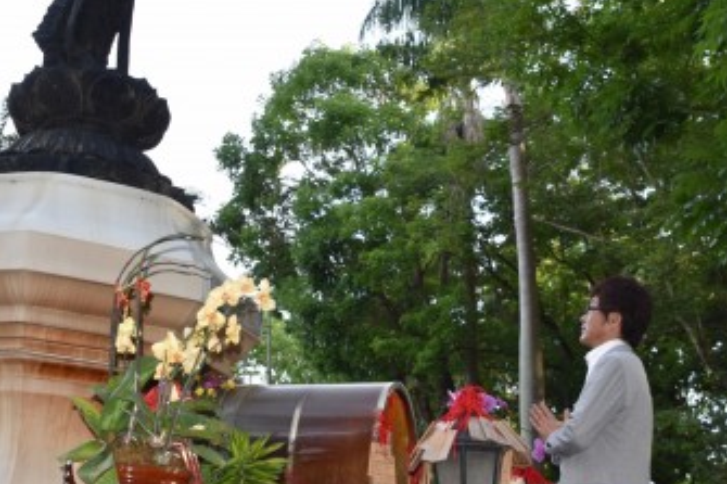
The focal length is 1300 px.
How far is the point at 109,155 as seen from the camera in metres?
6.42

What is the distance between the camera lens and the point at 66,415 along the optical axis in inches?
229

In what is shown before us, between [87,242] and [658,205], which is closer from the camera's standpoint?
[87,242]

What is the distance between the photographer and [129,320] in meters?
4.68

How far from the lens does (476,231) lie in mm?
22525

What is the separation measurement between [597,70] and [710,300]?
8649mm

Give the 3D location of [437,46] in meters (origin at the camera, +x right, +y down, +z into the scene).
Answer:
(1.26, -3.34, 22.02)

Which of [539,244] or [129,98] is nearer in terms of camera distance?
[129,98]

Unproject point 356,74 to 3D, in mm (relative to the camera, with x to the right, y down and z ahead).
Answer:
(-138, -3531, 27341)

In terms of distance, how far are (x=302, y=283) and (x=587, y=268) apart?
5.77 meters

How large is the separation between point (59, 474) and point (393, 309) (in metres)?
19.4

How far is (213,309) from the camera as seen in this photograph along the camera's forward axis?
4.43 metres

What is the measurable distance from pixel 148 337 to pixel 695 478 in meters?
12.9

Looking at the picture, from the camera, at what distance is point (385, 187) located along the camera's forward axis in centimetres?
2500

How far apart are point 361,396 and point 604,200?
15.0 m

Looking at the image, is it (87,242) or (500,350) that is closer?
(87,242)

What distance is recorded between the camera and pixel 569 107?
34.3 ft

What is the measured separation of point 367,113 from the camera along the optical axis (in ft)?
86.6

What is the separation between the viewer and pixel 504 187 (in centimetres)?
2203

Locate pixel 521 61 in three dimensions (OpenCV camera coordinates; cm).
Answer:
(136, -154, 1100)

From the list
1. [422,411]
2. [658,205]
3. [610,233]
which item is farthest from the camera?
[422,411]

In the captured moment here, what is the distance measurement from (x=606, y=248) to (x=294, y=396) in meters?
14.1

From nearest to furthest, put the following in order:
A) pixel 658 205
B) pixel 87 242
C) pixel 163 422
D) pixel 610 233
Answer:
pixel 163 422 → pixel 87 242 → pixel 658 205 → pixel 610 233
